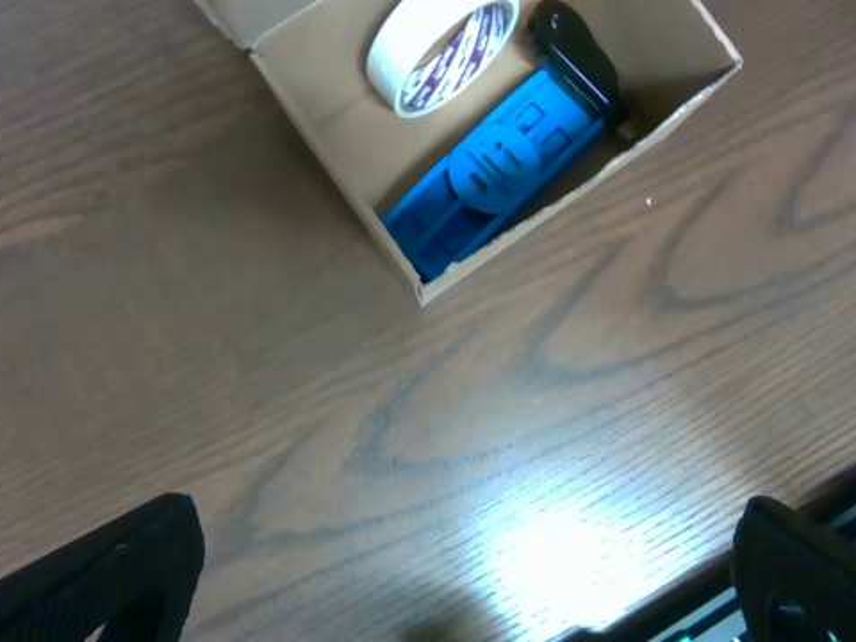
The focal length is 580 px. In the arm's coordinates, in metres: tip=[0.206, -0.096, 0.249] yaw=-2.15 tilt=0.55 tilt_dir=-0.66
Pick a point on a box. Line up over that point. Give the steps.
Box: pixel (305, 38)
Going straight down, the gripper lands at: (439, 418)
Offset right in the picture ≈ -0.069 m
Offset up in the picture ≈ 0.187 m
Picture right, in the arm's axes = (cos(yaw), sin(yaw)) = (cos(-2.15), sin(-2.15)) = (-0.547, -0.837)
Picture up, in the arm's axes = (-sin(yaw), cos(yaw)) = (0.837, -0.547)
Move = offset right × picture right + offset up × picture up = -0.069 × (-0.547, -0.837) + 0.187 × (0.837, -0.547) = (0.194, -0.045) m
Goal = tip + move = (0.206, -0.096) + (0.194, -0.045) = (0.400, -0.141) m
Distance to move = √(0.194² + (-0.045)²) = 0.199 m
Lined up already (within 0.02 m)? 0.199 ≥ 0.02, so no
